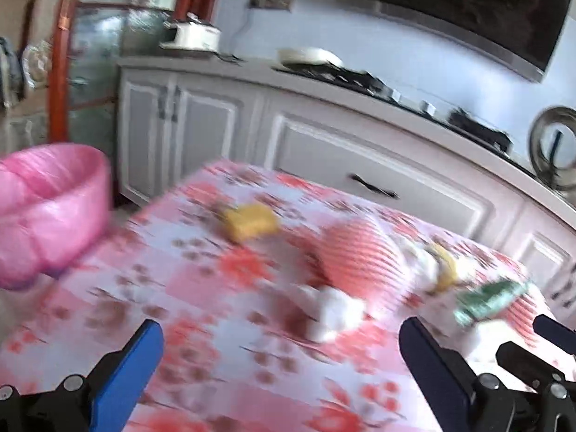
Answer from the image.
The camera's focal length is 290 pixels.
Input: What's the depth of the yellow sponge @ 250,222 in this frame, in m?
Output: 0.355 metres
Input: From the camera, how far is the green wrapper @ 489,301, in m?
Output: 0.255 metres
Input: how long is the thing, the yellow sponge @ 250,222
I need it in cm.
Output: 7.0 centimetres
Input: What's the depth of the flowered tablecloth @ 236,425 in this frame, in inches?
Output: 7.2 inches
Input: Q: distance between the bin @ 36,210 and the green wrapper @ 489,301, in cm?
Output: 49.5 centimetres
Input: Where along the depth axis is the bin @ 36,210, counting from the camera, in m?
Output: 0.212 metres
